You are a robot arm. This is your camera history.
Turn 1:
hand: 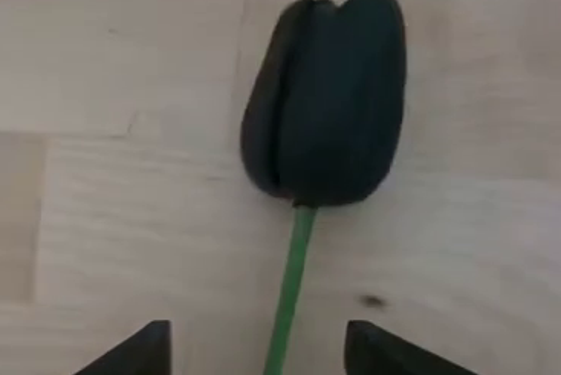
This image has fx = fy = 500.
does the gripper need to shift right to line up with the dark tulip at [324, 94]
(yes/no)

Yes.

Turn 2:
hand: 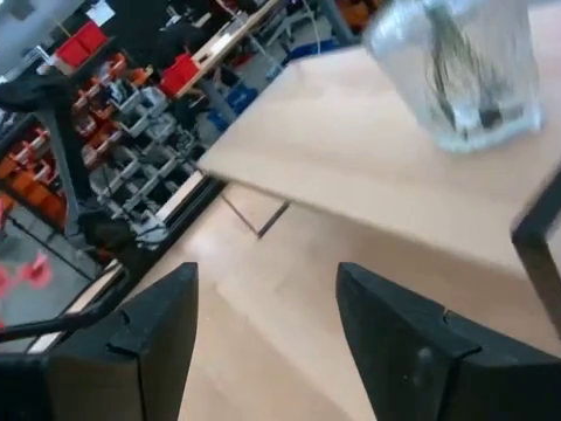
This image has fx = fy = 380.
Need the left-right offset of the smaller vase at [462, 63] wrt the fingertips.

0.104 metres right.

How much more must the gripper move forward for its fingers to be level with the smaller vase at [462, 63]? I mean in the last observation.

Approx. 0.105 metres.

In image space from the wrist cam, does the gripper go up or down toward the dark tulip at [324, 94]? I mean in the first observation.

Up.

